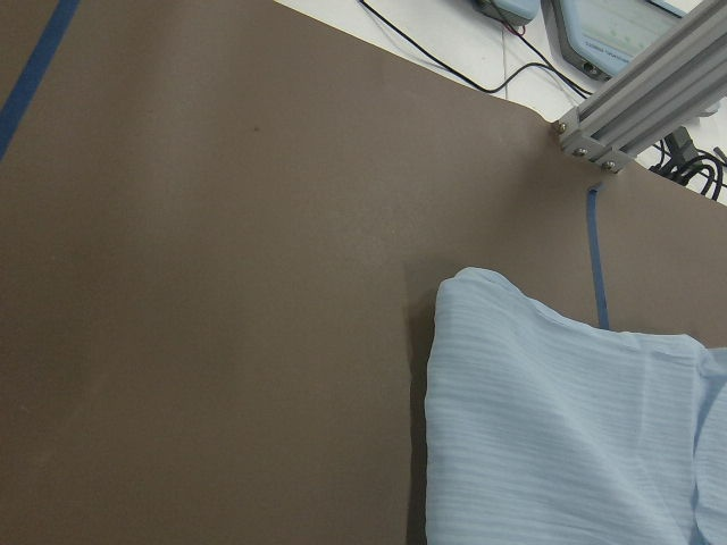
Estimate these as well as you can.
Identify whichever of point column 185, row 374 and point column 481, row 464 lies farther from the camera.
point column 481, row 464
